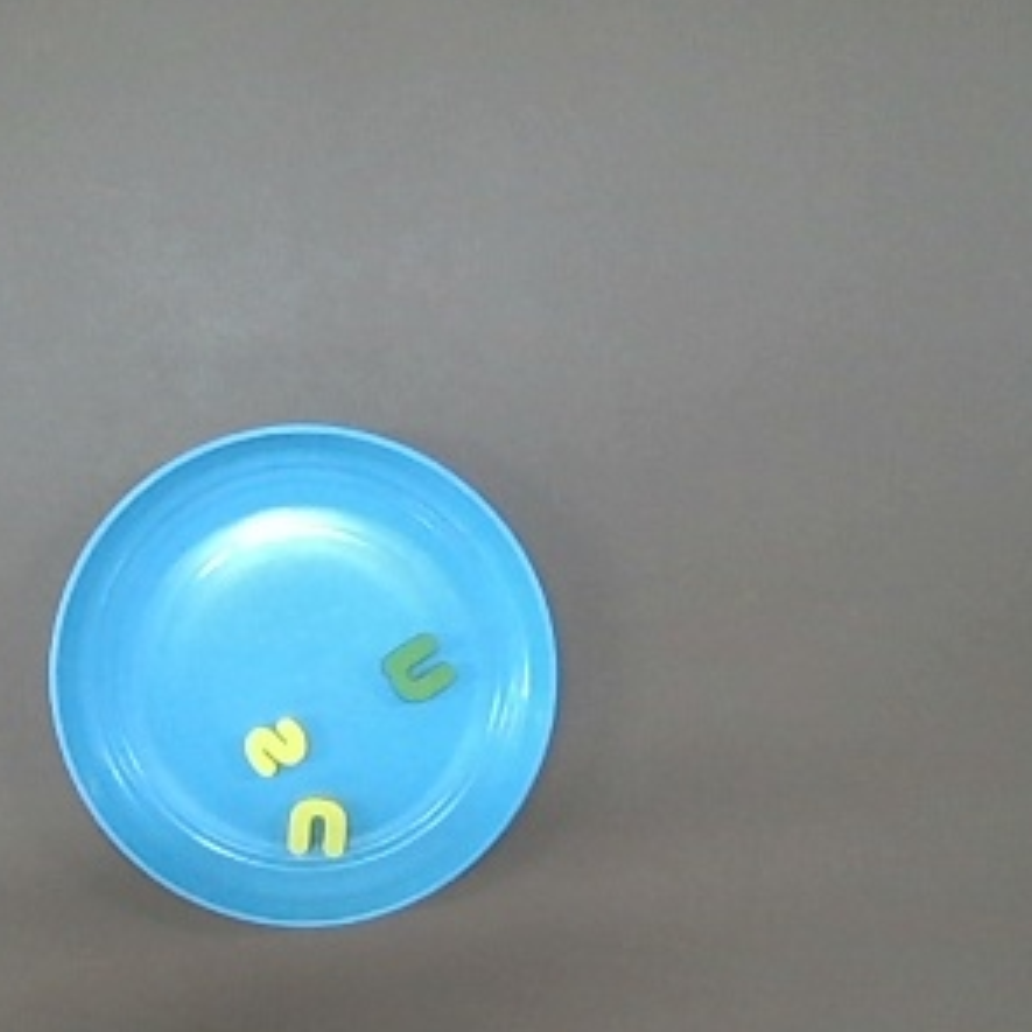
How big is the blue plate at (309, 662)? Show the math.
Real span ≈ 19.7 cm
Edges: (50, 675), (554, 675)
Span in pixels = 554 − 50 = 504 px
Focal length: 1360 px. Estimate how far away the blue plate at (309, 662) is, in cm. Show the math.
Distance = focal length × real span ÷ span in pixels = 1360 × 19.7 ÷ 504 = 53.2 cm
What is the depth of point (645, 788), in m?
0.567
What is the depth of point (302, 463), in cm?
52.9
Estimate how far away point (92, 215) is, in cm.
52.8
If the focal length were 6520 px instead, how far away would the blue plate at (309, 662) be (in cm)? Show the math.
Distance = focal length × real span ÷ span in pixels = 6520 × 19.7 ÷ 504 = 254.8 cm
